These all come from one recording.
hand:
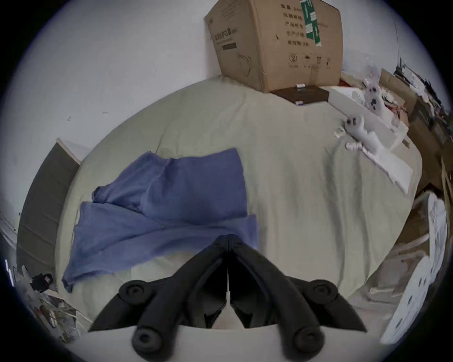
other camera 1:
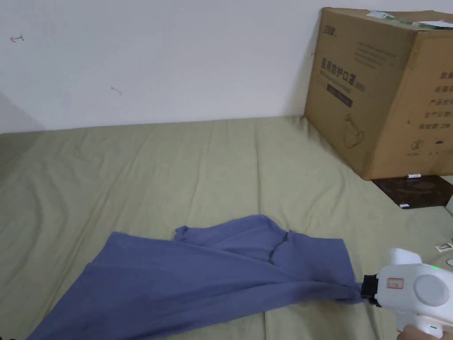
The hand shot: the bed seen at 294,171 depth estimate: 0.219 m
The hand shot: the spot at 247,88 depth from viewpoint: 0.494 m
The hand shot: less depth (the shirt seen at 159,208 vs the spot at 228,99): the shirt seen at 159,208
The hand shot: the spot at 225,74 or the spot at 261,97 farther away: the spot at 225,74
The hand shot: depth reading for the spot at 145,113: 0.652 m
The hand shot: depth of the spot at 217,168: 0.258 m
